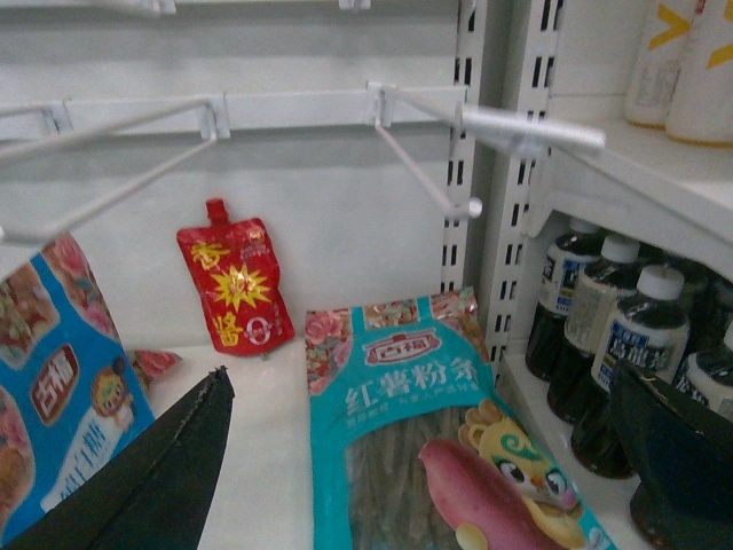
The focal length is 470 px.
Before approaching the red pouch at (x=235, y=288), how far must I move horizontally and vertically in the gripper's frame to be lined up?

To center the red pouch at (x=235, y=288) on the tool axis, the gripper moves 6.2 inches to the left and 7.2 inches down.

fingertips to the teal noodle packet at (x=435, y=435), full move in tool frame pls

1.5 inches to the right, 8.4 inches down and 6.9 inches forward to reach the teal noodle packet at (x=435, y=435).

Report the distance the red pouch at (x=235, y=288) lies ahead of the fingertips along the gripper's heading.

13.8 inches.

